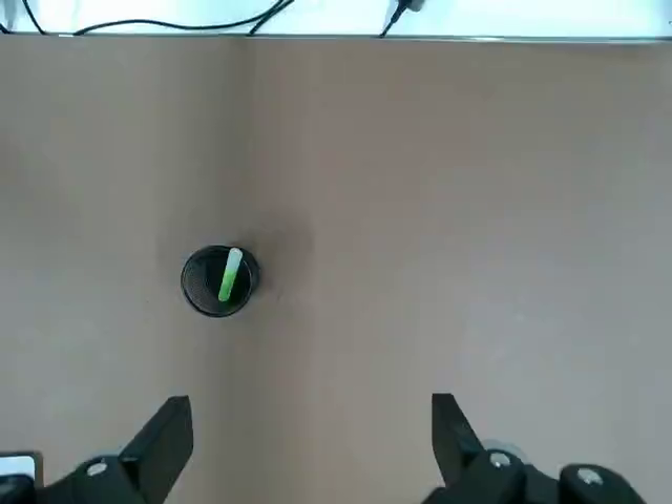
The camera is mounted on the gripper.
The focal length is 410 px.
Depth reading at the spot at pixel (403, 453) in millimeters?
The camera is 612 mm from the spot at pixel (403, 453).
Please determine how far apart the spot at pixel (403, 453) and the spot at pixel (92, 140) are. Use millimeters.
I'd say 653 mm.
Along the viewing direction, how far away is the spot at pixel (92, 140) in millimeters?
Estimated at 587 mm.
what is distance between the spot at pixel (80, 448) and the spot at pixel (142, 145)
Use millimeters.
Around 458 mm.
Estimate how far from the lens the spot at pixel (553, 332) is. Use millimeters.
It's roughly 617 mm from the lens.
